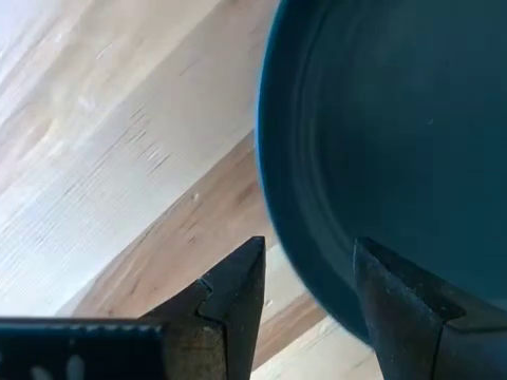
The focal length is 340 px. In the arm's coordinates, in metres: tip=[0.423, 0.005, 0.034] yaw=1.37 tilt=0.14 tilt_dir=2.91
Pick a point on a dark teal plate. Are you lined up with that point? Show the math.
Dark teal plate: pixel (439, 110)
Going straight down, the gripper lands at: (308, 224)
Error right in the image ≈ 0.051 m
Error up in the image ≈ 0.045 m
Image right, in the arm's axes = (cos(yaw), sin(yaw)) = (cos(1.37), sin(1.37)) = (0.199, 0.980)
Image up, in the arm's axes = (-sin(yaw), cos(yaw)) = (-0.980, 0.199)
Move = error right × image right + error up × image up = 0.051 × (0.199, 0.980) + 0.045 × (-0.980, 0.199) = (-0.034, 0.059) m
Goal = tip + move = (0.423, 0.005) + (-0.034, 0.059) = (0.389, 0.064) m
Distance to move = √((-0.034)² + 0.059²) = 0.068 m
Lined up (within 0.02 m)? 0.068 ≥ 0.02, so no
